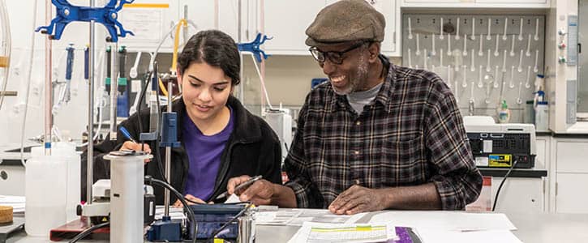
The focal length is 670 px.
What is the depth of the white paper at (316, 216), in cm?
161.3
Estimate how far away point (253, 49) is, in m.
2.842
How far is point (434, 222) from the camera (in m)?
1.579
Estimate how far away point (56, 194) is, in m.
1.383
